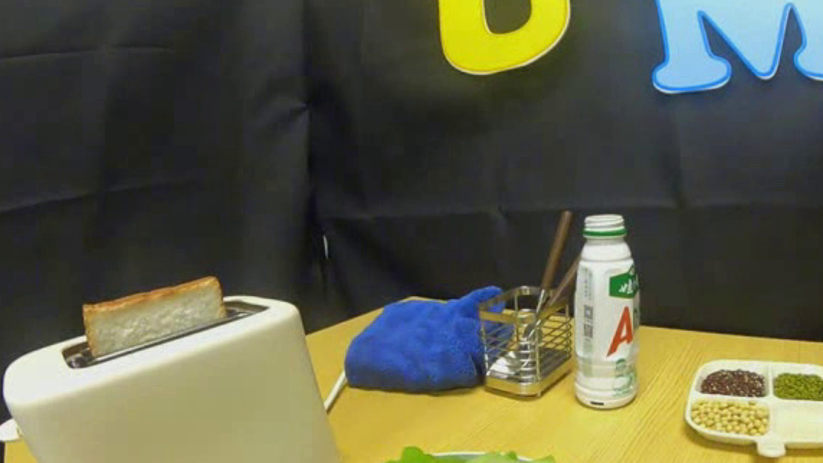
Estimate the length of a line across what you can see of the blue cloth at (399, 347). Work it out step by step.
Physical size ≈ 16.0 cm
Edge pixels: (346, 355), (480, 336)
Apparent size = √((480 − 346)² + (355 − 336)²) = 135 px
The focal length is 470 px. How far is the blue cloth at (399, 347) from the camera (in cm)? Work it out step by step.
Depth = focal length × physical size / apparent size = 470 × 16.0 / 135 = 55.7 cm
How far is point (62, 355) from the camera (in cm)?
22.4
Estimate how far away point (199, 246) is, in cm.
95.5
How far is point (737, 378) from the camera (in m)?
0.43
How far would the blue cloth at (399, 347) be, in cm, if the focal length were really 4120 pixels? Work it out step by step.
Depth = focal length × physical size / apparent size = 4120 × 16.0 / 135 = 488.3 cm
